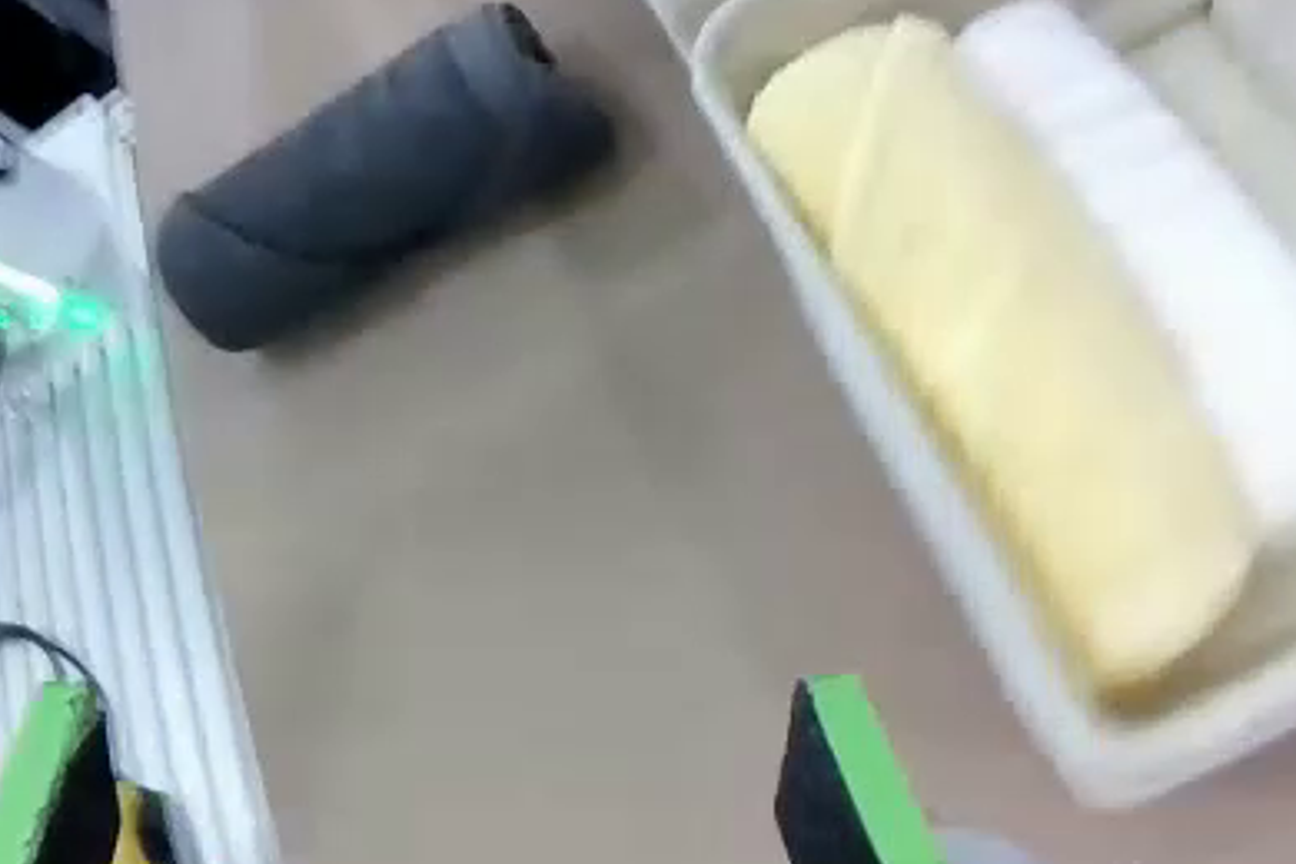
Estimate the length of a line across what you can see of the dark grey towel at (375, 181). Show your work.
Actual size ≈ 7.9 cm
Endpoints: (332, 102), (415, 254)
Apparent size = √((415 - 332)² + (254 - 102)²) = 173 px
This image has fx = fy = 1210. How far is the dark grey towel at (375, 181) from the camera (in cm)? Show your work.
Depth = focal length · actual size / apparent size = 1210 · 7.9 / 173 = 55.3 cm
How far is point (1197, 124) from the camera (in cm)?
39.6
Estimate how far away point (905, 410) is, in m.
0.316
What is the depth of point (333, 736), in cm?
50.8
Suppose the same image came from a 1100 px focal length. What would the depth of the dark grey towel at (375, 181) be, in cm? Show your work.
Depth = focal length · actual size / apparent size = 1100 · 7.9 / 173 = 50.2 cm
